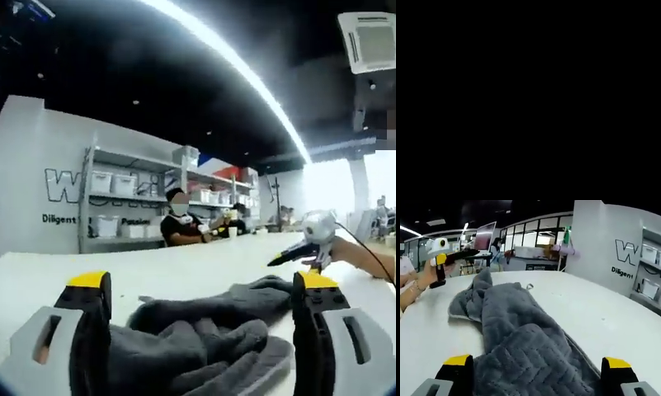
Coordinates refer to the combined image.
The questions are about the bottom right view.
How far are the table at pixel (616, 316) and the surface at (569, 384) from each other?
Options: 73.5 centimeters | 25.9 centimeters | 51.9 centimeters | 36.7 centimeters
36.7 centimeters
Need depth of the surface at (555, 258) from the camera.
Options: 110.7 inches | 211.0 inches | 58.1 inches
110.7 inches
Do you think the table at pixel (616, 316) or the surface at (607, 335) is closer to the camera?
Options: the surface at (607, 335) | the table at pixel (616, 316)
the surface at (607, 335)
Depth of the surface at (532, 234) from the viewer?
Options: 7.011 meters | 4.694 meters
4.694 meters
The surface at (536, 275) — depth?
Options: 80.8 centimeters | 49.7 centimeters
80.8 centimeters
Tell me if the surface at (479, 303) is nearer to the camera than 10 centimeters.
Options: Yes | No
No
